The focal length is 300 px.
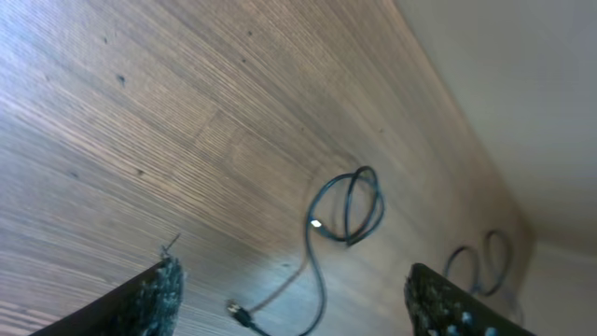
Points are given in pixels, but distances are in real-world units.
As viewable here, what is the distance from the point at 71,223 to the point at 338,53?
13.04 inches

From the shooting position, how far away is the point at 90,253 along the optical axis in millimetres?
251

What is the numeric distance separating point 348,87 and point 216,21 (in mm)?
181

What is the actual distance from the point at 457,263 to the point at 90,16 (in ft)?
2.252

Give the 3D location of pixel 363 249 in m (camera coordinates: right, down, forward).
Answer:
(0.094, 0.118, 0.443)

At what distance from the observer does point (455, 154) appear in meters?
0.562

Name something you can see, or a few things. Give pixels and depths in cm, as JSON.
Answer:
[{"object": "coil", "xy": [310, 237], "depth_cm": 38.4}]

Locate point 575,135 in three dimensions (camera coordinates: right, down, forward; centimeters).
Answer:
(44.3, -5.3, 48.0)

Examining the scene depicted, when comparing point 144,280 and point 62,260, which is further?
point 62,260

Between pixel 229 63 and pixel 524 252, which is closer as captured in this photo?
pixel 229 63

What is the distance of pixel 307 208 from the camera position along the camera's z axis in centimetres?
37.7

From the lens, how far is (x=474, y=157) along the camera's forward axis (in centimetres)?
60.5

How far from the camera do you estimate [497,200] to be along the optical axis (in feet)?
2.250

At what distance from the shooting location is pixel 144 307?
73 millimetres

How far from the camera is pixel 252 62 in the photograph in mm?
317

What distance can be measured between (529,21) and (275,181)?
0.364 m

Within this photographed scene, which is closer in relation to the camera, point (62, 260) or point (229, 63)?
point (62, 260)

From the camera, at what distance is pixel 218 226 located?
1.028 feet
